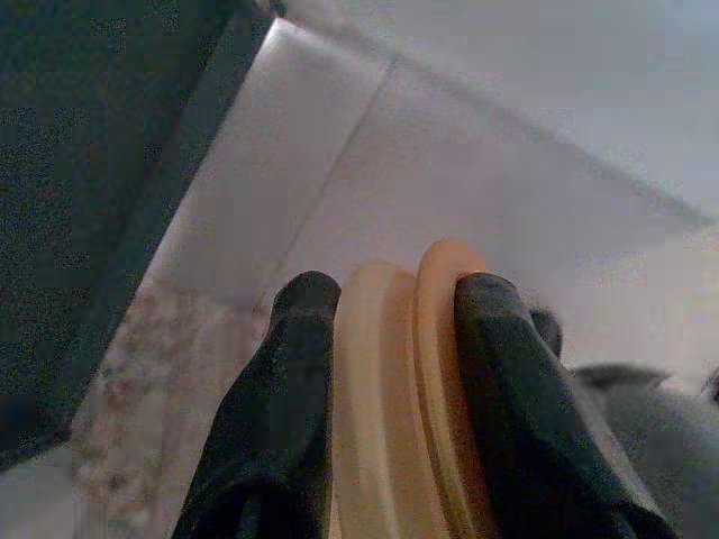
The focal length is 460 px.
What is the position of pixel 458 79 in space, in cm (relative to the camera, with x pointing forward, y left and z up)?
(58.4, -12.3, 24.3)

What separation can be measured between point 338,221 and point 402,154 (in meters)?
0.124

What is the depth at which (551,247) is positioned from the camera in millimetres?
583

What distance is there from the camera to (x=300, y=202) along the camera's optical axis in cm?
62.3

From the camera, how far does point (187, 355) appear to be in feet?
1.905

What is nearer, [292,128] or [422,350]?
[422,350]

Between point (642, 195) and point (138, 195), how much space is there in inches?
25.23

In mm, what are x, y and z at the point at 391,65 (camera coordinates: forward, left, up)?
(616, -39, 274)

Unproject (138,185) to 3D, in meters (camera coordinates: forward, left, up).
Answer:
(0.590, 0.289, 0.107)

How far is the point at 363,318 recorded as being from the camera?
0.079 m

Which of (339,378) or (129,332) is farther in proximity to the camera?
(129,332)

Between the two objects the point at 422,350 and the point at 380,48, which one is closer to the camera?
the point at 422,350

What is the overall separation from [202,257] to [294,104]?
243 mm

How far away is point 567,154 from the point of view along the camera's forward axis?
576 mm

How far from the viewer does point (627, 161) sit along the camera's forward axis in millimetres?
522

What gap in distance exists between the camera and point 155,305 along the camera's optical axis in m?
0.596

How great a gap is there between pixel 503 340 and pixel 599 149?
0.558 m

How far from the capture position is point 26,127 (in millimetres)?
398

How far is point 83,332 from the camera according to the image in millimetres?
582

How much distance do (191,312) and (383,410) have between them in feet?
1.894

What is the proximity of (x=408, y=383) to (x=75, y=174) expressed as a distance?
0.519m
